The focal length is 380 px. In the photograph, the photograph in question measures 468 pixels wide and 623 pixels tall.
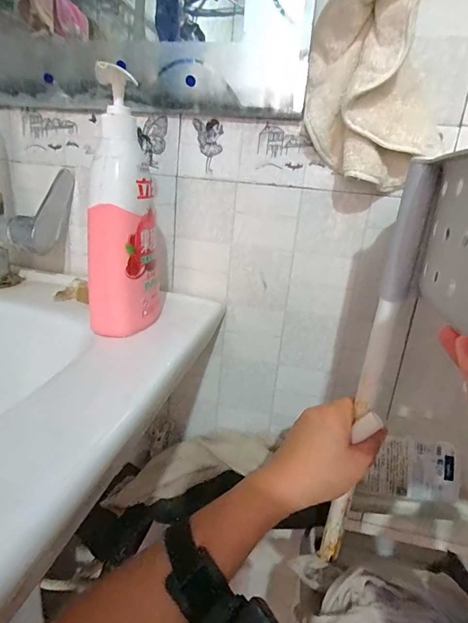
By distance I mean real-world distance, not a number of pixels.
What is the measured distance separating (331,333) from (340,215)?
0.143 meters

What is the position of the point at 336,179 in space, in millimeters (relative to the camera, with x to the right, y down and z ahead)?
(114, -146, 415)

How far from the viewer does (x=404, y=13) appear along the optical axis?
1.025ft

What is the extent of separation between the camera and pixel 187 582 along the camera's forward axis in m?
0.271

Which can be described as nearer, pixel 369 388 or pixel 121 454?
pixel 369 388

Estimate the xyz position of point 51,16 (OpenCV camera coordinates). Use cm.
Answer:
(-42.0, -67.9, 86.2)

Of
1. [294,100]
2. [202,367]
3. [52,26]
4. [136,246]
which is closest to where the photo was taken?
[136,246]

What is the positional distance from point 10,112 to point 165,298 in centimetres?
29.2

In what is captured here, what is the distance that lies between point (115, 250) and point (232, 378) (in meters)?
0.263

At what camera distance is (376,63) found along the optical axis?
1.099 ft

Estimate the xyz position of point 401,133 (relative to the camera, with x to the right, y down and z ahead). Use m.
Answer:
(0.161, -0.171, 0.360)

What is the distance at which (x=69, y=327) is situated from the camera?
1.444 ft

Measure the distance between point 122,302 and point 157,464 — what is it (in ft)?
0.839

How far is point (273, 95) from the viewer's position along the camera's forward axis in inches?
15.67

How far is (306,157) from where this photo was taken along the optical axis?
0.415 meters

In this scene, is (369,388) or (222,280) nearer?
(369,388)

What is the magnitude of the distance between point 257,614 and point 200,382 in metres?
0.285

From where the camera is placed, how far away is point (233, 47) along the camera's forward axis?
15.29 inches

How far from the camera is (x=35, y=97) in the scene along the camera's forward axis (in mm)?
447

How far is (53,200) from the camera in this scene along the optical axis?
17.39 inches

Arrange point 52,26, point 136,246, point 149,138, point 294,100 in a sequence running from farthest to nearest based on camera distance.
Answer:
point 52,26 → point 149,138 → point 294,100 → point 136,246

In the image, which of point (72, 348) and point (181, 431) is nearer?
point (72, 348)

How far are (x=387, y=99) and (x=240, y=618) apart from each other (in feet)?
1.502
